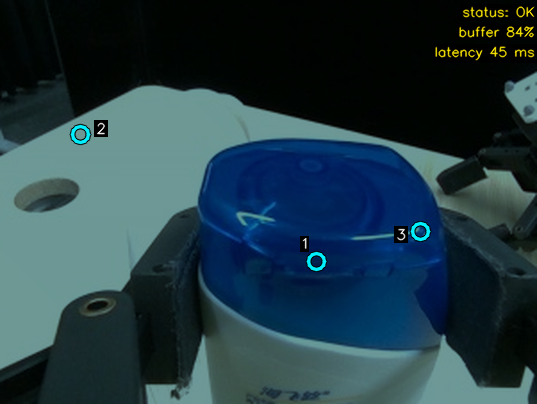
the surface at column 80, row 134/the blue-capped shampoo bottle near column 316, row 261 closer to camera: blue-capped shampoo bottle near column 316, row 261
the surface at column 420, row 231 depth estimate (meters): 0.071
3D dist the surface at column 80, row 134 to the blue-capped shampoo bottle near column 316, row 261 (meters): 0.408
